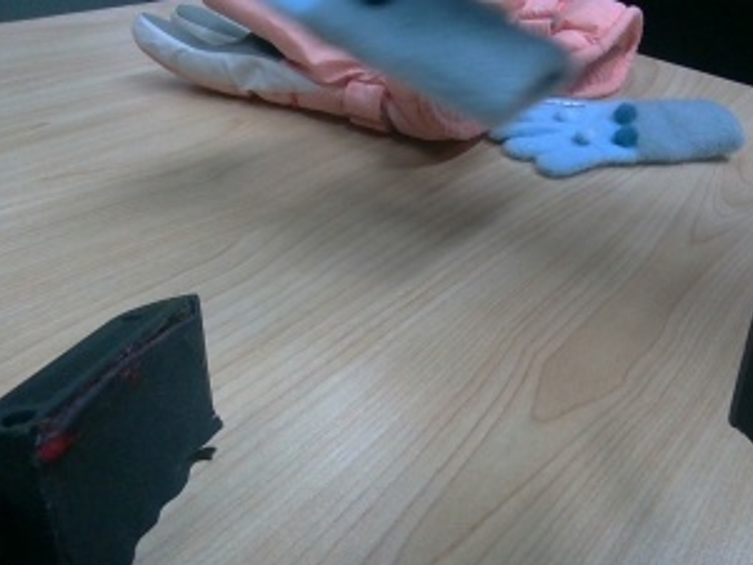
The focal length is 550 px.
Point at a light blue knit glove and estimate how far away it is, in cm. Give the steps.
Location: (576, 136)
Endpoints: (491, 137), (741, 137)
Span in pixels = 741 - 491 = 250 px
True span ~ 13.5 cm
Distance from the camera = focal length * true span / span in pixels = 550 * 13.5 / 250 = 29.7 cm
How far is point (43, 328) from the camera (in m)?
0.169
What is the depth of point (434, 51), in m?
0.159
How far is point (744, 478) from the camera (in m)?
0.145
